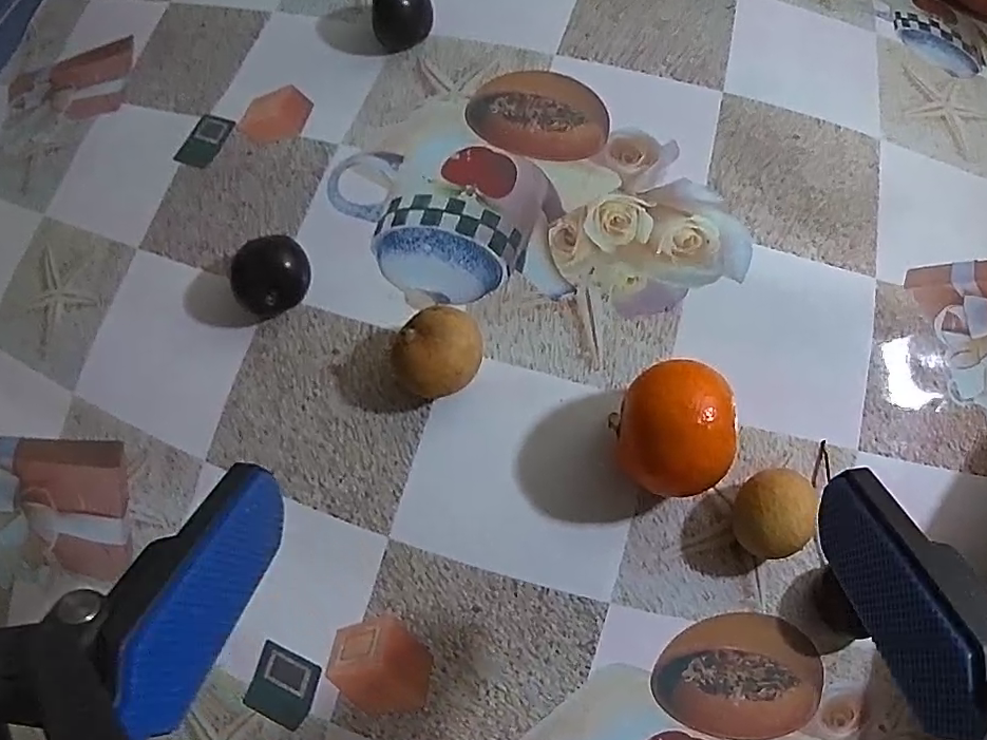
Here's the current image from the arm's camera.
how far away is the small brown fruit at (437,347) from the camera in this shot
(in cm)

17.6

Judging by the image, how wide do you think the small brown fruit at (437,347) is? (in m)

0.028

